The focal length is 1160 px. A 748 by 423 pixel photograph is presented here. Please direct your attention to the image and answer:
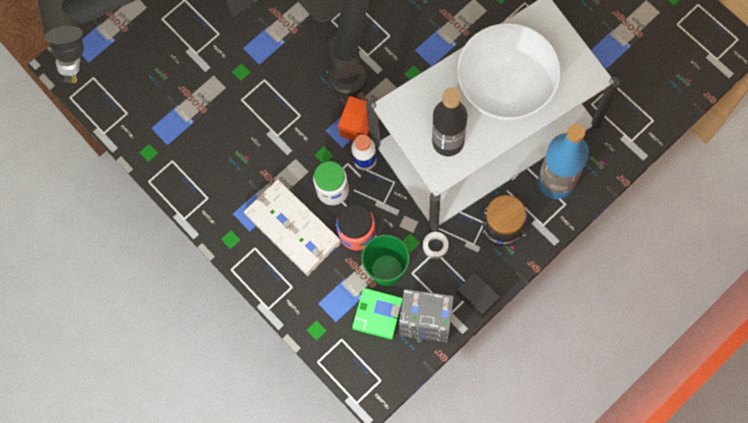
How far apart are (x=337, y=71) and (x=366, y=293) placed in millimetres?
436

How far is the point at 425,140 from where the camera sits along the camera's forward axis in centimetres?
212.0

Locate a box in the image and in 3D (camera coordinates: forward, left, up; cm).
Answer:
(292, 227), at (229.3, 16.1, -3.2)

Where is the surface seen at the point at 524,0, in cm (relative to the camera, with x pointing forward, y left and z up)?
(244.2, -31.6, 44.4)

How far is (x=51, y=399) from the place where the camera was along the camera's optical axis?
9.404ft

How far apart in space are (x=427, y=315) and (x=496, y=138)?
0.347 m

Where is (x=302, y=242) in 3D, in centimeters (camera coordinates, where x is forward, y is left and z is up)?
(228.4, 14.0, -6.2)

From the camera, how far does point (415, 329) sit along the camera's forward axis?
7.082ft

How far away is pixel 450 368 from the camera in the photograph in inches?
112.19

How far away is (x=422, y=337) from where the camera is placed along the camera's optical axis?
2248 mm

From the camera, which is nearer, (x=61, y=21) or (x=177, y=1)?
(x=61, y=21)

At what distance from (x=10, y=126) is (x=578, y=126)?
1.666m

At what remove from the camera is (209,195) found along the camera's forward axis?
2355 millimetres

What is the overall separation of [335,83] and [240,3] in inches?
9.92

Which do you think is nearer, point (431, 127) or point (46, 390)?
point (431, 127)

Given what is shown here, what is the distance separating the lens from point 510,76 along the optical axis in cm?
214.3

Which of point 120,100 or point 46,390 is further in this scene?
point 46,390

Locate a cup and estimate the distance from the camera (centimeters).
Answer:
[385,259], 230.1 centimeters

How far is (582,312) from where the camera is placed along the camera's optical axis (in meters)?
2.874
